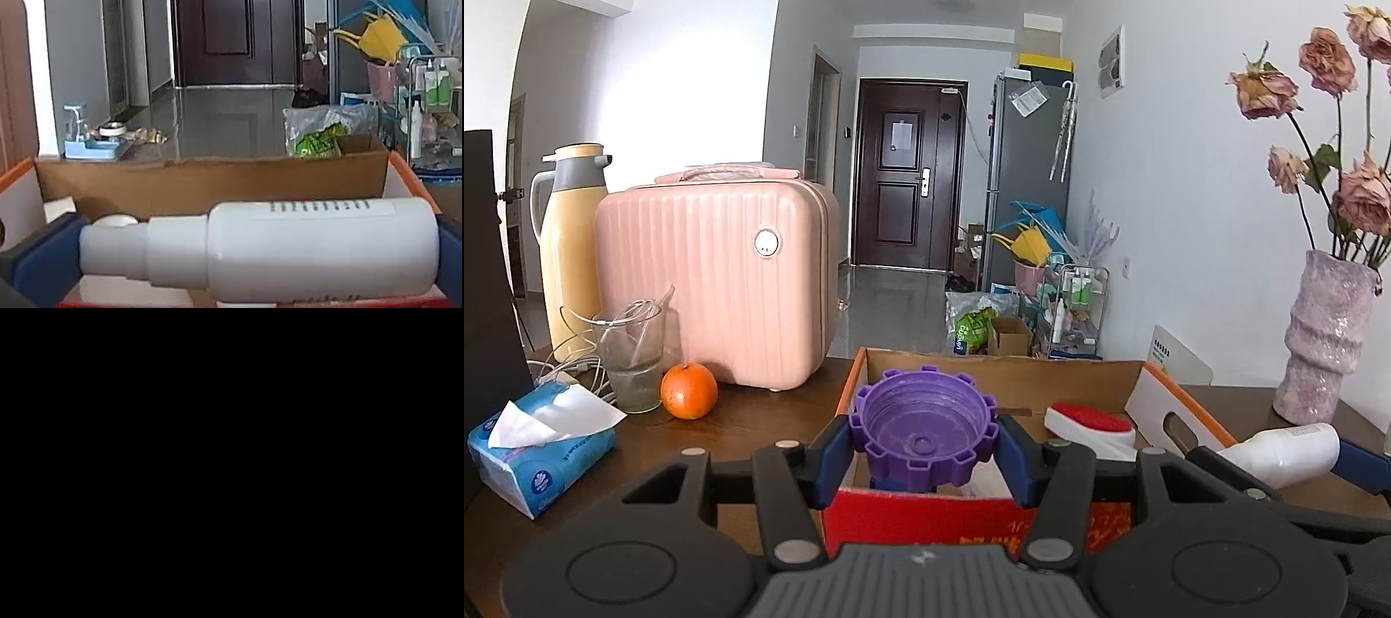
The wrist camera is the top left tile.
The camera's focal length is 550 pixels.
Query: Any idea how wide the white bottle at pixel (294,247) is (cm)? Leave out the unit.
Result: 2.4
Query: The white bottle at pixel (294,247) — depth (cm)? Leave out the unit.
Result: 12.3
